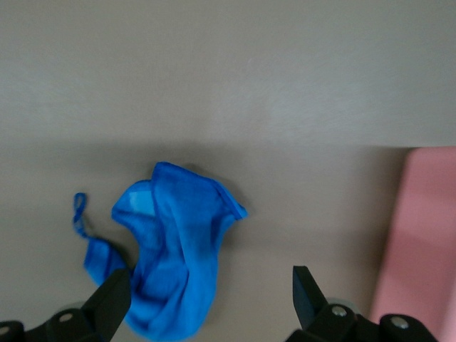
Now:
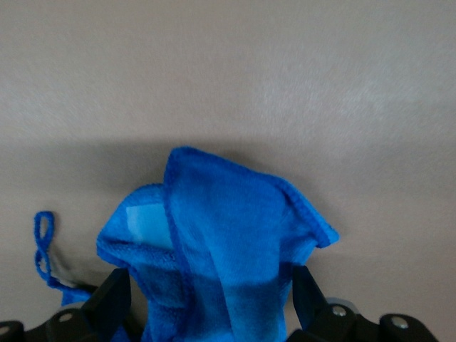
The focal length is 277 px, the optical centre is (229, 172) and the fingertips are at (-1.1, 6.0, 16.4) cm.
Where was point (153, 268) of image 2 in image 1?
[143, 227]
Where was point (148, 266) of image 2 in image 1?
[140, 226]
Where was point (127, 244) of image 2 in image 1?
[129, 213]
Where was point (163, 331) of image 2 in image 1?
[147, 262]
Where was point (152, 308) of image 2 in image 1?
[142, 250]
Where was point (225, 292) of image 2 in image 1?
[181, 239]
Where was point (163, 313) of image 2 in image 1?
[148, 252]
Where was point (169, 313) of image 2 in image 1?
[151, 252]
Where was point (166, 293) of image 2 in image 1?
[150, 241]
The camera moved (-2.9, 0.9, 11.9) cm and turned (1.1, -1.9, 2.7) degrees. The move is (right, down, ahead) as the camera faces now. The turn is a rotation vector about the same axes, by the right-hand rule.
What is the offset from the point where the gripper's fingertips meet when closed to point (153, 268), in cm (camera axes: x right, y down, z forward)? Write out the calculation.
In image 1: (143, 227)
Lens distortion: small
Corrected for the turn = (143, 227) rotated by (-1.1, 1.9, -2.7) degrees = (155, 236)
Shift in y = 236 - 268 = -32 px
Pixels from centre = 236 - 172 = 64 px
Depth = (focal length * move down - pixels from centre * move ahead) / shift = (277 * 0.9 - 64 * 11.9) / (-32) = (249.3 - 761.6) / (-32) = -512.3 / (-32) = 16.0 cm
Right of the camera = (x - centre x) * depth / focal length = (153 - 229) * 16.0 / 277 = -4.4 cm
Down from the camera = (y - centre y) * depth / focal length = (268 - 172) * 16.0 / 277 = 5.5 cm
Offset = (right, down, depth) - fingertips = (-4.4, 5.5, 16.0) - (-1.1, 6.0, 16.4) = (-3.3, -0.5, -0.4) cm
Would closing now pinch that exact spot? maybe
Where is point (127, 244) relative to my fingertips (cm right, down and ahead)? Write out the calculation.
In image 1: (129, 213)
Lens distortion: small
Corrected for the turn = (129, 213) rotated by (-1.1, 1.9, -2.7) degrees = (141, 222)
Shift in y = 222 - 244 = -22 px
Pixels from centre = 222 - 172 = 50 px
Depth = (focal length * move down - pixels from centre * move ahead) / shift = (277 * 0.9 - 50 * 11.9) / (-22) = (249.3 - 595) / (-22) = -345.7 / (-22) = 15.7 cm
Right of the camera = (x - centre x) * depth / focal length = (127 - 229) * 15.7 / 277 = -5.8 cm
Down from the camera = (y - centre y) * depth / focal length = (244 - 172) * 15.7 / 277 = 4.1 cm
Offset = (right, down, depth) - fingertips = (-5.8, 4.1, 15.7) - (-1.1, 6.0, 16.4) = (-4.7, -1.9, -0.7) cm
Would closing now pinch that exact spot? no
